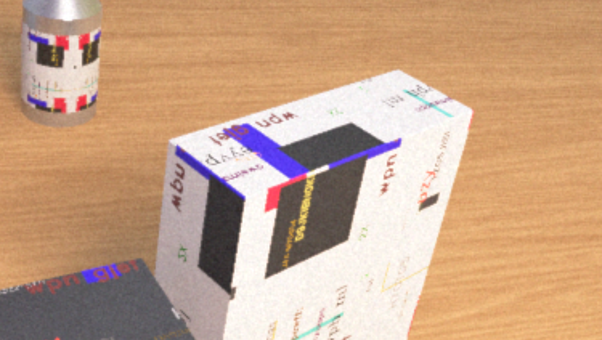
(1) Which is closer to the camera if you compare the point at x=508, y=218 and the box seen at x=302, y=257?
[1] the box seen at x=302, y=257
[2] the point at x=508, y=218
Solution: 1
(2) Could you tell me how far apart the point at x=382, y=101 and the bottle seen at x=60, y=44 really are?
[1] 24.1 centimetres
[2] 56.5 centimetres
[3] 86.6 centimetres
[4] 36.9 centimetres
Solution: 4
(3) Work out whether the bottle seen at x=60, y=44 or the point at x=482, y=2 is the more distant one.
[1] the bottle seen at x=60, y=44
[2] the point at x=482, y=2
Solution: 2
(4) Distance of the point at x=382, y=101 from the lens?
[1] 97.0 centimetres
[2] 24.6 centimetres
[3] 192.6 centimetres
[4] 48.9 centimetres
Solution: 4
(5) Going by depth from the camera, is the point at x=172, y=275 the nearer one relative to the point at x=379, y=313?
[1] No
[2] Yes
Solution: 2
(6) From where this photo was taken, how far away is the point at x=140, y=63?
[1] 132.9 centimetres
[2] 92.8 centimetres
Solution: 2
(7) Depth to the point at x=411, y=64, please.
[1] 103.6 centimetres
[2] 220.0 centimetres
[3] 466.9 centimetres
[4] 990.9 centimetres
Solution: 1
(8) Please compute the straight-line distance between the point at x=482, y=2 and the box seen at x=302, y=257.
[1] 155.1 centimetres
[2] 461.5 centimetres
[3] 89.9 centimetres
[4] 267.6 centimetres
Solution: 3
